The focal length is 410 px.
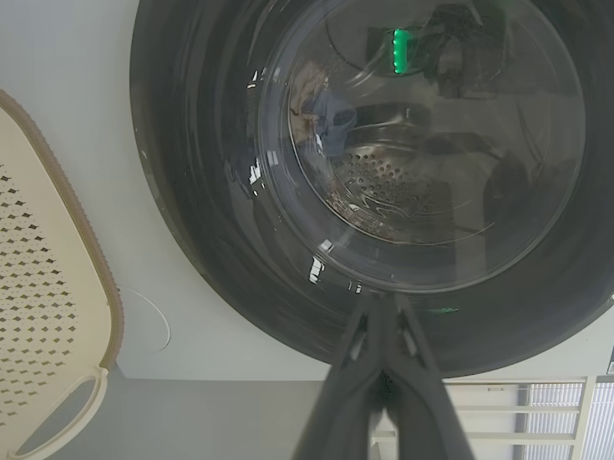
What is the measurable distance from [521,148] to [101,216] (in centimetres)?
44.8

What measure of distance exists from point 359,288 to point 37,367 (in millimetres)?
328

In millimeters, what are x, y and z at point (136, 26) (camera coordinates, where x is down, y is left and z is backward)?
(-160, 131, -361)

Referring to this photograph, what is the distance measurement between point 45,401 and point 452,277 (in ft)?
1.323

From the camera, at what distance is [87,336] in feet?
1.530

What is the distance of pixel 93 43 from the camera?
412 mm

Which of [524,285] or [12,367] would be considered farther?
[12,367]

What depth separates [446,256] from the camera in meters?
0.409

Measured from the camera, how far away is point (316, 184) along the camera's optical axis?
0.426 metres

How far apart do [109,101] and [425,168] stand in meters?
0.307

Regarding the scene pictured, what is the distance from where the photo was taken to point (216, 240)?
42.8 cm

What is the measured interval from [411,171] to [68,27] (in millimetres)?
331

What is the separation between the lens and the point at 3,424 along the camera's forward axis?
389mm

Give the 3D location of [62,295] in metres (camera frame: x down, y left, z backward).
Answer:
(0.070, 0.250, -0.474)

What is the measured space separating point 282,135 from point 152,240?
0.200 meters

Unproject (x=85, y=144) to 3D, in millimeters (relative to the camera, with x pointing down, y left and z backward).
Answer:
(-84, 216, -462)

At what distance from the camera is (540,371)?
0.438 metres

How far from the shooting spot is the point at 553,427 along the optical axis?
1.594 meters

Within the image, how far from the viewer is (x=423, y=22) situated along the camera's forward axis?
1.121ft

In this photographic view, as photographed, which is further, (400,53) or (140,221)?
(140,221)

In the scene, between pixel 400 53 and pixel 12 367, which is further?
pixel 12 367
